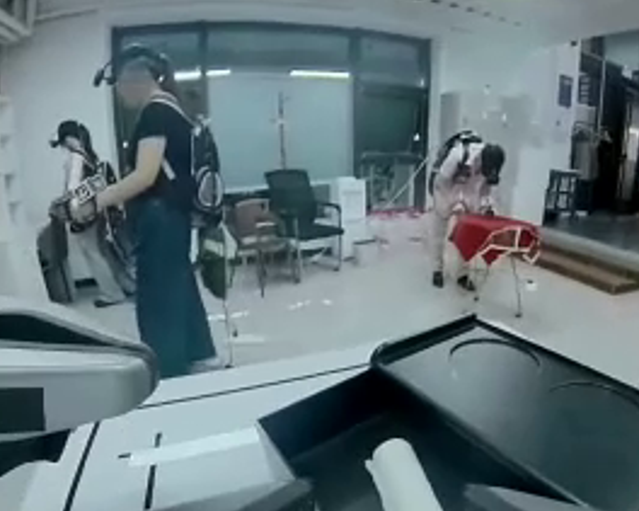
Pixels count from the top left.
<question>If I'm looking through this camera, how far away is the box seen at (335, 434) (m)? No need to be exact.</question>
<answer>The depth is 0.29m.</answer>
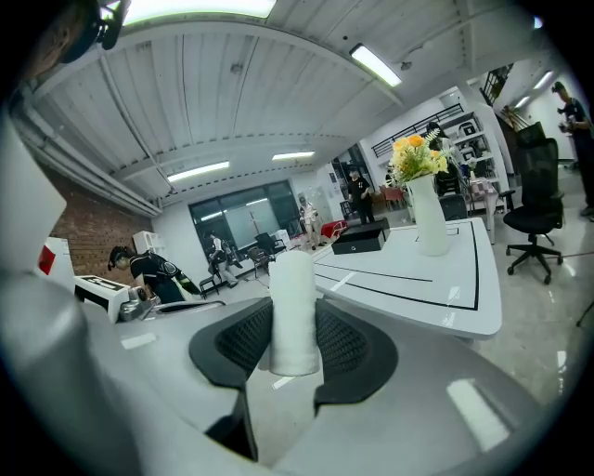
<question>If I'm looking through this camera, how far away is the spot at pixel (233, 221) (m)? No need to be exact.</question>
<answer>The depth is 4.29m.</answer>
